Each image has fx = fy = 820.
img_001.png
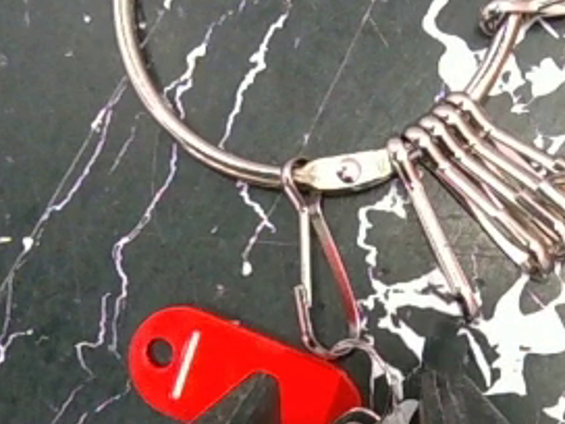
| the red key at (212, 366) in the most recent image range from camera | 16.1 cm. |
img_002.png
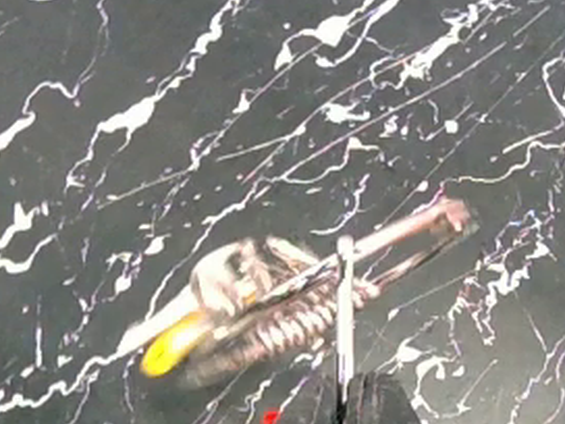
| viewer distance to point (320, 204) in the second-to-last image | 16.3 cm. |
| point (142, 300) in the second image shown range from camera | 37.3 cm. |
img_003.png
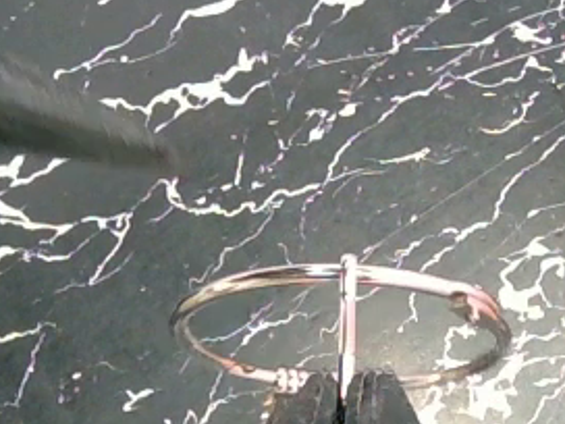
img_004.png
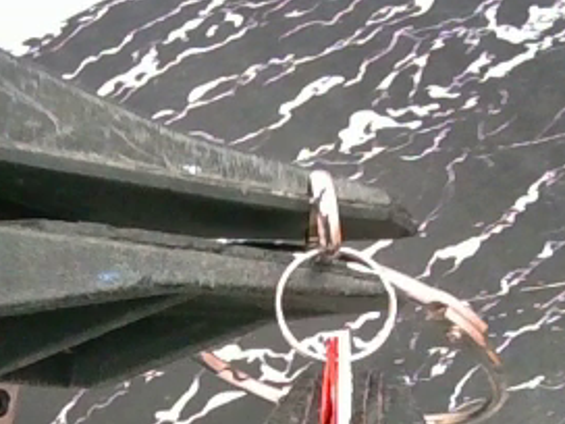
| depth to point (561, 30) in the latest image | 60.6 cm. |
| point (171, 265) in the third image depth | 42.4 cm. |
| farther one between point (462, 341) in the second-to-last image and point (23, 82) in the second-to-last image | Point (462, 341) in the second-to-last image. |
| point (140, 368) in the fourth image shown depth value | 17.2 cm. |
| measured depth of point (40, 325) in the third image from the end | 37.0 cm. |
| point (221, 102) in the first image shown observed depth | 17.2 cm. |
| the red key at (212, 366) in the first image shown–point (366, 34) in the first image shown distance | 7.3 cm. |
